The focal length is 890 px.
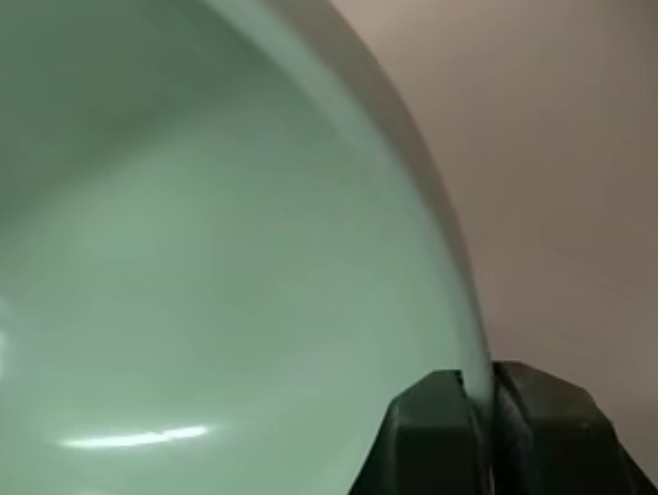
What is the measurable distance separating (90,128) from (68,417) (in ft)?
0.163

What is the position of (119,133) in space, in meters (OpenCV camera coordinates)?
(-0.029, -0.016, 0.128)

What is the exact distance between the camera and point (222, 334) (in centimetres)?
13.7

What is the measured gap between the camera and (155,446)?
14.5cm

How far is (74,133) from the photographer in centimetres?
13.0

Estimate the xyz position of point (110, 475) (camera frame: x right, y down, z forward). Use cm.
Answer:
(-3.6, 3.8, 14.5)

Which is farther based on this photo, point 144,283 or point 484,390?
point 144,283

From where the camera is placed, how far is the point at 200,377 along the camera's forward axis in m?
0.141

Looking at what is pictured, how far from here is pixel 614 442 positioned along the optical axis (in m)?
0.073

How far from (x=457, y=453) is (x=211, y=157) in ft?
0.214

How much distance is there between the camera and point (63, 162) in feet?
0.439

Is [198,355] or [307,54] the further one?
[198,355]

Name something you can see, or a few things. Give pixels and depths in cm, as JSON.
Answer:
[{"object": "green bowl", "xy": [14, 294], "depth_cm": 14.6}]

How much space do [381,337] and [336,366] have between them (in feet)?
0.038

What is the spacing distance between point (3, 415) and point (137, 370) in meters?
0.024

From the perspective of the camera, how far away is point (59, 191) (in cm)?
13.7

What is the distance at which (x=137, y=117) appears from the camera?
0.410 ft
